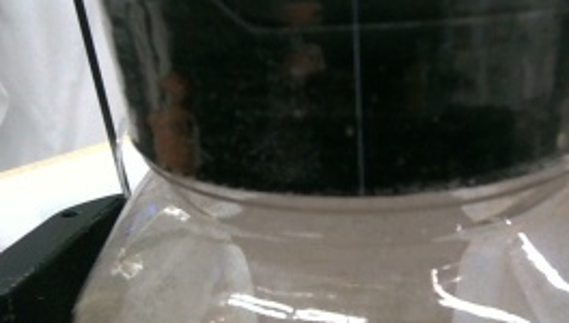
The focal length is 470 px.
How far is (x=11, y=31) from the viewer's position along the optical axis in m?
1.566

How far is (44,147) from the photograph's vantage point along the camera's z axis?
5.509 feet

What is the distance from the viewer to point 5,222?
0.406m

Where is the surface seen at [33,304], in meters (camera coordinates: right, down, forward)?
(-0.034, 0.020, 0.066)

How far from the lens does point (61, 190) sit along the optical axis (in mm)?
457

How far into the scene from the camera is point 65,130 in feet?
5.655

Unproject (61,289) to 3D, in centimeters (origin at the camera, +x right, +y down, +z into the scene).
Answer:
(-3.3, 1.9, 7.1)

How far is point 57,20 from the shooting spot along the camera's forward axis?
1.652 metres

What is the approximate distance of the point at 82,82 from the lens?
1.738 metres

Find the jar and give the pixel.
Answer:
(380, 281)

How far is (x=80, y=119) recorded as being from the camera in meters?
1.752
